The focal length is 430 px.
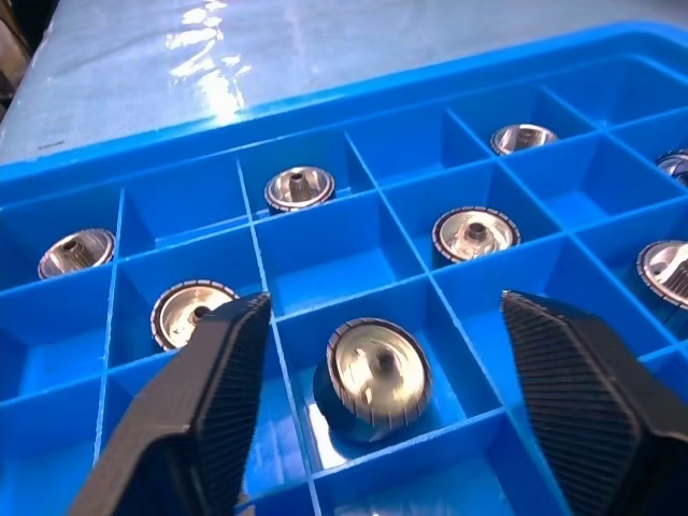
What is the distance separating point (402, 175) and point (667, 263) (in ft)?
0.40

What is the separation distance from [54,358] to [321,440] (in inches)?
4.75

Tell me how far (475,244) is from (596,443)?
0.11 meters

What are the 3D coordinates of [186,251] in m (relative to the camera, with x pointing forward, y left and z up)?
(0.170, 0.062, 0.004)

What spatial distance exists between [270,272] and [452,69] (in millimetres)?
131

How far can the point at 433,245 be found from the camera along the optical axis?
0.17 metres

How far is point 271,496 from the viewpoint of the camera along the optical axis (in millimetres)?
109

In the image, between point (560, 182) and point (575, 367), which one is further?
point (560, 182)

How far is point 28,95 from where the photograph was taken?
38.1 centimetres

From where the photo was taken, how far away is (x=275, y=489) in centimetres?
11.0

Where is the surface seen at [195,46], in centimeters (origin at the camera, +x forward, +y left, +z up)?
(41.3, 14.3, 20.9)

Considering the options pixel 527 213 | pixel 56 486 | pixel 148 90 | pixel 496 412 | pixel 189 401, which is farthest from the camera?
pixel 148 90

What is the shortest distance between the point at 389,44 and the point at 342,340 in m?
0.32

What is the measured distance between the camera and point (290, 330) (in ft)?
0.49

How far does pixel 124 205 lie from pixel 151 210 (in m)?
0.02

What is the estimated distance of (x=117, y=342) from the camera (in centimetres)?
14.8

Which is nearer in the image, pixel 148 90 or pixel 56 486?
pixel 56 486

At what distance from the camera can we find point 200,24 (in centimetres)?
45.3

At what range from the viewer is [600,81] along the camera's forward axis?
0.22m

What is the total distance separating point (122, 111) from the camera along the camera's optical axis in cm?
34.2

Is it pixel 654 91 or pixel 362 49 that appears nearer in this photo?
pixel 654 91

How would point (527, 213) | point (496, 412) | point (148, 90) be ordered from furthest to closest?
point (148, 90) > point (527, 213) > point (496, 412)

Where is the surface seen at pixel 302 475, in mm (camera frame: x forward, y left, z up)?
(144, 13, -73)
